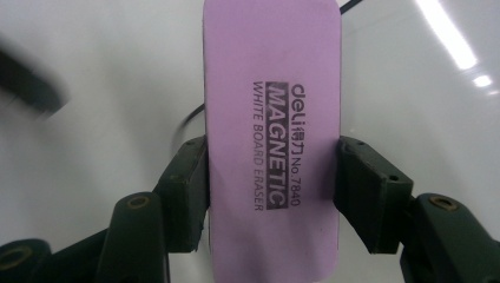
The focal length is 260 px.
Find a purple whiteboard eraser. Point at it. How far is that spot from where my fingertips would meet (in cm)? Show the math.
Where the fingertips would meet: at (269, 156), depth ≈ 11.2 cm
Purple whiteboard eraser: at (271, 41), depth ≈ 8.6 cm
Forward = object depth - fingertip depth = 8.6 - 11.2 = -2.6 cm
Right of the fingertips ≈ -0.1 cm
Down from the fingertips ≈ -4.0 cm
Distance = √(forward² + right² + down²) = √((-2.6)² + (-0.1)² + (-4.0)²) = 4.8 cm
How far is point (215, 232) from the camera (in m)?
0.090
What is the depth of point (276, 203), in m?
0.091
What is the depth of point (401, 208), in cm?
7.1
